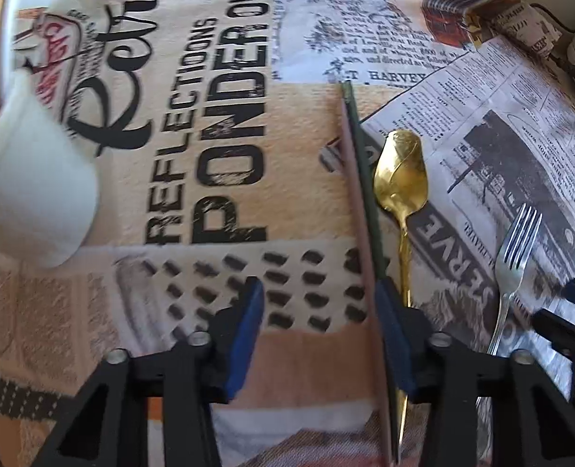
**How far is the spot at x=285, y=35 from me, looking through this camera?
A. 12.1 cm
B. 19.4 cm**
B

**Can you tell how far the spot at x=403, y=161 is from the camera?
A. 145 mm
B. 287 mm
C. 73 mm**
A

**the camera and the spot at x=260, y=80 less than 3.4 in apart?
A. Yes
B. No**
B

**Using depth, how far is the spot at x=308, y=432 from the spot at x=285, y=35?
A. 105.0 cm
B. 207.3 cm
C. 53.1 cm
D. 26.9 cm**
D

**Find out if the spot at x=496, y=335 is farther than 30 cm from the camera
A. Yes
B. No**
B

